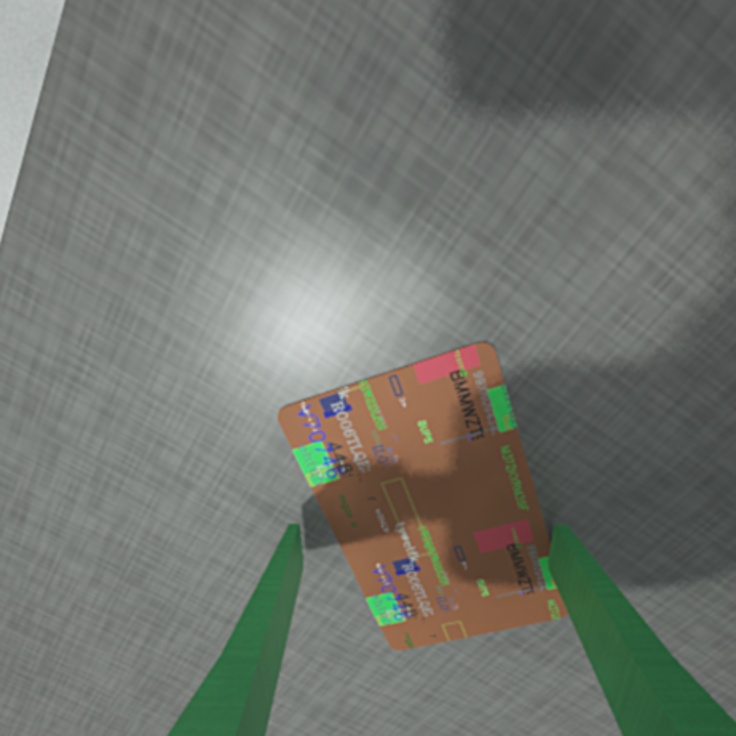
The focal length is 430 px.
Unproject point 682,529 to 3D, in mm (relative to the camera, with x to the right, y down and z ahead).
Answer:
(81, 42, 105)

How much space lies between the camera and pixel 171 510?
0.386ft

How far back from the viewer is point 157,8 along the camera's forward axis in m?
0.082

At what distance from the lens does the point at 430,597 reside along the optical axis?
0.389 feet

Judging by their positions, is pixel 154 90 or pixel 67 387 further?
pixel 67 387

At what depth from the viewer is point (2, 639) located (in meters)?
0.141

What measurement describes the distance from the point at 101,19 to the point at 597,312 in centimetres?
11.0

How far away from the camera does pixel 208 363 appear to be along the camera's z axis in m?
0.103

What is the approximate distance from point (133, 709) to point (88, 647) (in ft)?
0.104

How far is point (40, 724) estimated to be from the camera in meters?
0.155

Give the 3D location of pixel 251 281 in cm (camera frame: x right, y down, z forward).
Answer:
(-2.5, -1.8, 9.6)

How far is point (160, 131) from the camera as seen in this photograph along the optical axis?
0.289ft

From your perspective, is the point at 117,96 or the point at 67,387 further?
the point at 67,387

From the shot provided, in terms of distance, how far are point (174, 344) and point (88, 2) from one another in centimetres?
6.3

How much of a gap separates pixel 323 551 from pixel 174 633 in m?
0.061

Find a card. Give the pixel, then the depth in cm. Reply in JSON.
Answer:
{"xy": [430, 497], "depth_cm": 10.8}

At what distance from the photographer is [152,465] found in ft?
0.373
